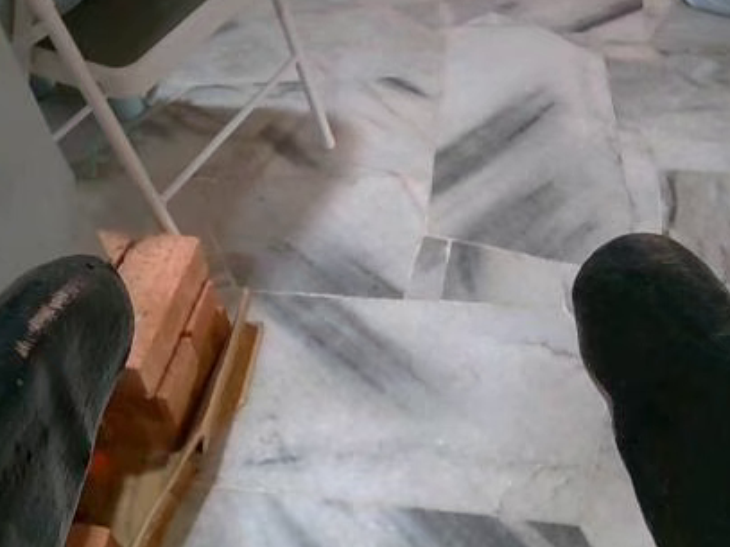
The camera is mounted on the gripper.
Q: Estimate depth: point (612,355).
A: 9.7 centimeters.
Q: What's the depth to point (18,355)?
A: The camera is 6.9 centimeters from point (18,355).
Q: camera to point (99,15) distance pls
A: It's 89.5 centimeters away.
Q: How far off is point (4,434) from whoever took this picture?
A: Close to 6.2 centimeters.
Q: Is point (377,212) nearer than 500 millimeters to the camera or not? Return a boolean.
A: False
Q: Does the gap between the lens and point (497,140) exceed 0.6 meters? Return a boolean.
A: True
